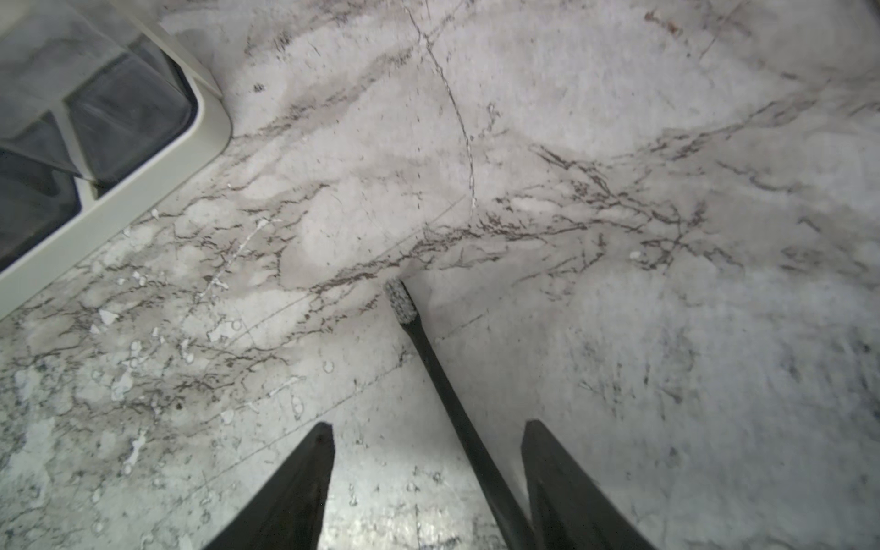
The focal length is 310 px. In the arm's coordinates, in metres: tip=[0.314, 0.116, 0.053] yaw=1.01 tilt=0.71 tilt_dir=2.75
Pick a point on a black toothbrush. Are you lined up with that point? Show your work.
Black toothbrush: pixel (443, 382)
Where the gripper would land if lowered vertically: (443, 415)
Error right in the picture: about 0.000 m
Error up in the picture: about 0.013 m
Picture right, in the arm's axes = (cos(yaw), sin(yaw)) = (cos(1.01), sin(1.01)) = (0.532, 0.847)
Picture up, in the arm's axes = (-sin(yaw), cos(yaw)) = (-0.847, 0.532)
Move = error right * picture right + error up * picture up = 0.000 * (0.532, 0.847) + 0.013 * (-0.847, 0.532) = (-0.011, 0.007) m
New position = tip + move = (0.314, 0.116) + (-0.011, 0.007) = (0.303, 0.123) m
Length of the move = sqrt((-0.011)^2 + 0.007^2) = 0.013 m
Lined up (within 0.02 m)? 0.013 < 0.02, so yes
